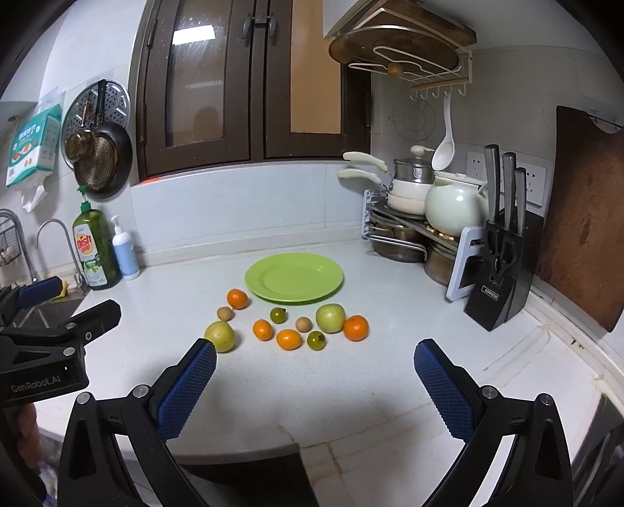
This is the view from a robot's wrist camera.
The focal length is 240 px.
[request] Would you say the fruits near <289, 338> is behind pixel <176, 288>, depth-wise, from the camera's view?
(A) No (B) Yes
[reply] A
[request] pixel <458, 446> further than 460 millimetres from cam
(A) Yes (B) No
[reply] B
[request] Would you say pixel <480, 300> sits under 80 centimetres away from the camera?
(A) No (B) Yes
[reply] B
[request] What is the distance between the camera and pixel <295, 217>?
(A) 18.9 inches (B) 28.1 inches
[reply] B
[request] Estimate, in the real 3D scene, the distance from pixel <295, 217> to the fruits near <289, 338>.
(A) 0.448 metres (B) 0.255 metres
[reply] A
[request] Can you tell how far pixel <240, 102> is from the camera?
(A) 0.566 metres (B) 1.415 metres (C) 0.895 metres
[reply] A
